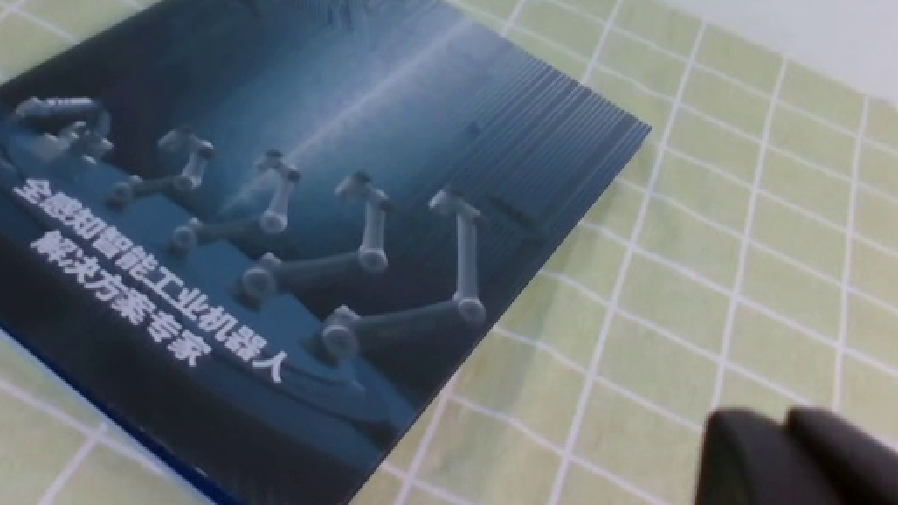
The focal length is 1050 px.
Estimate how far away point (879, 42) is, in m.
0.578
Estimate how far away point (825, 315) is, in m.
0.463
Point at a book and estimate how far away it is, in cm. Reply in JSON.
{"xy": [252, 214], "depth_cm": 40.4}
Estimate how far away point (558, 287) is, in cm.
43.1
